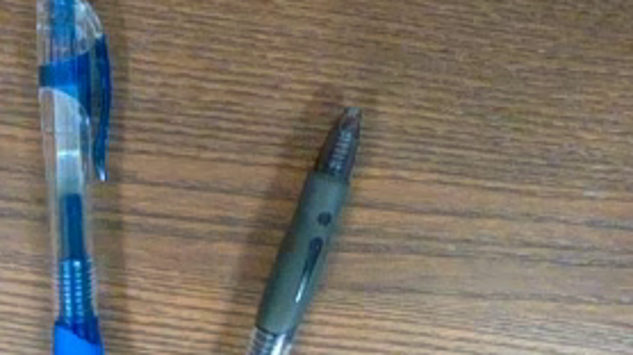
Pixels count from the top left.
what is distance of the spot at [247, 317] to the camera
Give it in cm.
The camera is 18.6 centimeters from the spot at [247, 317].
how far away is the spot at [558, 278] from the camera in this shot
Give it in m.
Depth: 0.195 meters.
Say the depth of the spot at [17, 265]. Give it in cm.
Maybe 17.9 centimeters.
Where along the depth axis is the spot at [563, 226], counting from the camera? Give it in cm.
Maybe 19.3 centimeters.
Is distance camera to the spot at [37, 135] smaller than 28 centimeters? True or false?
true
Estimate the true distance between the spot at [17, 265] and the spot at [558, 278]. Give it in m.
About 0.137 meters, straight-line.
